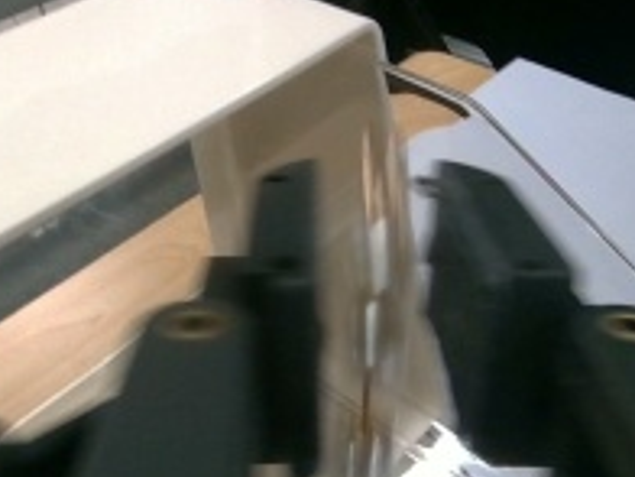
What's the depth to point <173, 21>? 0.162 m.
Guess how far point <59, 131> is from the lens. 0.129 m.
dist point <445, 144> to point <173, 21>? 0.408 m.
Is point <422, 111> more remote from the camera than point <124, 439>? Yes.
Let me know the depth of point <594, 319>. 0.079 m.
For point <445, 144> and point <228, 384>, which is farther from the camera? Point <445, 144>.
